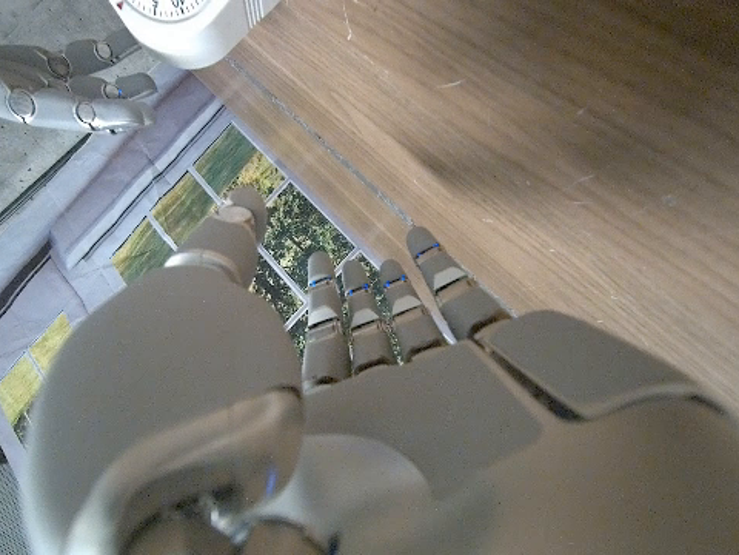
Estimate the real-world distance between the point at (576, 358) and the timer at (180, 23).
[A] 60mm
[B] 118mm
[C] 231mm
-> C
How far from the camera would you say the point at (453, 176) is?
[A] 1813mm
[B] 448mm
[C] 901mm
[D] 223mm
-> D
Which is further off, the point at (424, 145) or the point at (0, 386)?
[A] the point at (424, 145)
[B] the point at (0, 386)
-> B
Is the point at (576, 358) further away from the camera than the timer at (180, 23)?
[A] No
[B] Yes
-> A
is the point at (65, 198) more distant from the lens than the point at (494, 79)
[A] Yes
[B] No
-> A
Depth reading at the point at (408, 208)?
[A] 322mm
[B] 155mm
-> A
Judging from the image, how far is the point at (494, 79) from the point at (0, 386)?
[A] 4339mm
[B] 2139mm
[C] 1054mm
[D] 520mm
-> C
